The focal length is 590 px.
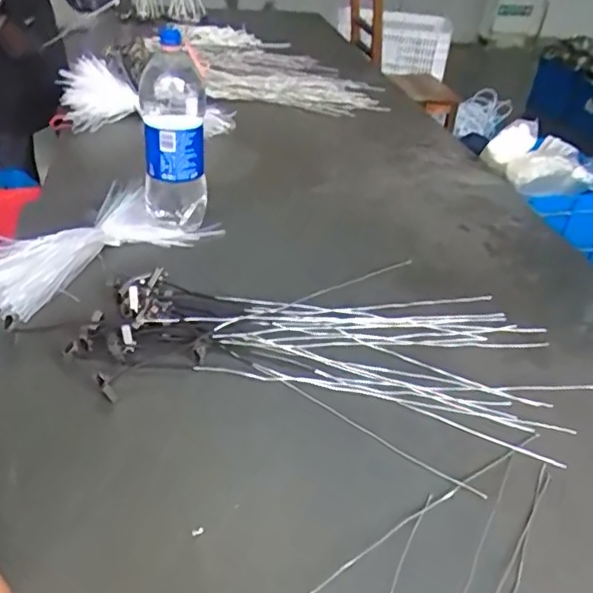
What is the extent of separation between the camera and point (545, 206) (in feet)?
5.13

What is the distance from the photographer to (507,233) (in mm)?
1146

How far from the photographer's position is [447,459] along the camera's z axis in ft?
2.22

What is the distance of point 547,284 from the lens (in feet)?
3.23

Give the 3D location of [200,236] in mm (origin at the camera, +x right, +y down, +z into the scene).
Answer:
(-170, -106, 1055)

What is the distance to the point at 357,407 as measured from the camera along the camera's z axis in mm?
745

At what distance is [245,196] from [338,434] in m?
0.74

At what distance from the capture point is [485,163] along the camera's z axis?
57.15 inches

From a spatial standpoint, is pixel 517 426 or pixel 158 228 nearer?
pixel 517 426

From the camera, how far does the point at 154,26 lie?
7.791 ft

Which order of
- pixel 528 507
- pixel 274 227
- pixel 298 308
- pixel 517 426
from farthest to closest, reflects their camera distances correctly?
pixel 274 227 > pixel 298 308 > pixel 517 426 > pixel 528 507

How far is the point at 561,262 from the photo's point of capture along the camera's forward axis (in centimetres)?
101.4

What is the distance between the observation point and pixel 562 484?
2.207 feet

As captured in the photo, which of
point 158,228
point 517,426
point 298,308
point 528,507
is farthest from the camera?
point 158,228

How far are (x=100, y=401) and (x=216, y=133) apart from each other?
0.92 m

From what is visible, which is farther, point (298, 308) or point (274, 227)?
point (274, 227)

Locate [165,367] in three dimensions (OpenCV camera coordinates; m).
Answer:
(-0.172, 0.092, 0.775)

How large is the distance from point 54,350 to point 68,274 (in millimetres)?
177

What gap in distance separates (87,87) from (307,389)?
3.772ft

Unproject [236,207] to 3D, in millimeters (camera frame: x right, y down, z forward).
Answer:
(-135, -201, 1341)

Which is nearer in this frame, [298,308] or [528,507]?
[528,507]

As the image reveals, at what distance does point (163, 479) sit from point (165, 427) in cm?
6.4

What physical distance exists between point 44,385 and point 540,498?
593 mm
